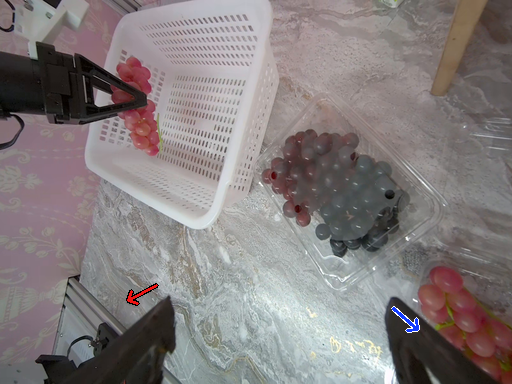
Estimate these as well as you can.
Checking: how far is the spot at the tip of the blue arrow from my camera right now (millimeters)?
72 mm.
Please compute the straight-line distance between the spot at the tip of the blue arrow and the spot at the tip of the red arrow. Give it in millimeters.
572 mm.
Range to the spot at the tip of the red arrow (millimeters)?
503 mm.
